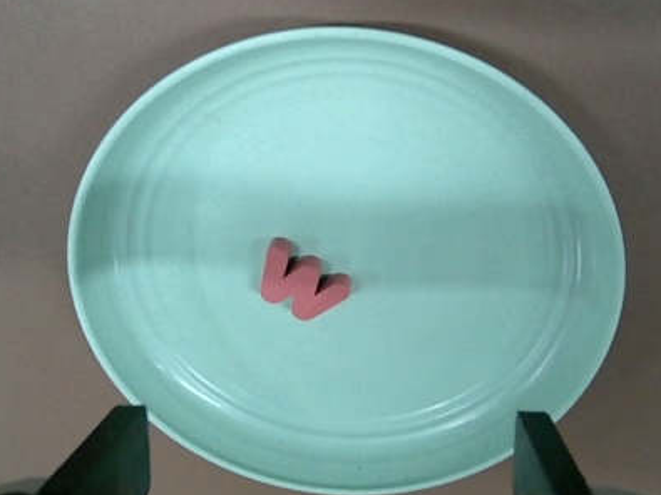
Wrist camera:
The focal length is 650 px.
**Vertically, in the gripper's view, how far is the green plate at pixel <467, 211> from the jaws' center line? Report lengths in cm. No need to be exact. Answer in a sentence.**
I'd say 5 cm up.

**How much further along its pointing direction must the tool tip go to reach the level of the green plate at pixel <467, 211>? Report lengths in cm. No need to be exact. Tell me briefly.**
About 8 cm.

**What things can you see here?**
A plate, a letter-shaped piece, gripper fingers and a brown surface.

**quick check: the green plate at pixel <467, 211> left or right of the tool tip
Tell me briefly.**
Right, as far as I can tell.

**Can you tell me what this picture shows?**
A small reddish letter-shaped piece, like a W or M, lies on a pale turquoise plate between the tips of a gripper.

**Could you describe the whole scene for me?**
A glossy, pale blue-green plate rests on a plain brownish surface, with a single reddish piece shaped like a W or M lying on it. Two dark gripper fingers poke in at the bottom left and bottom right. A soft band of shadow crosses the plate, and the rest of it is empty.

